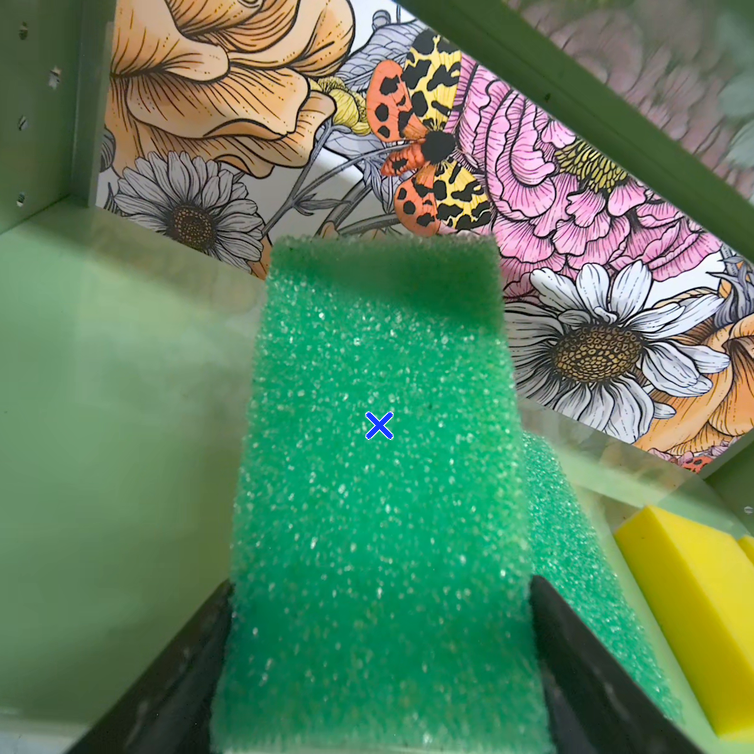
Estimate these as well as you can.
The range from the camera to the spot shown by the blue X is 4 inches.
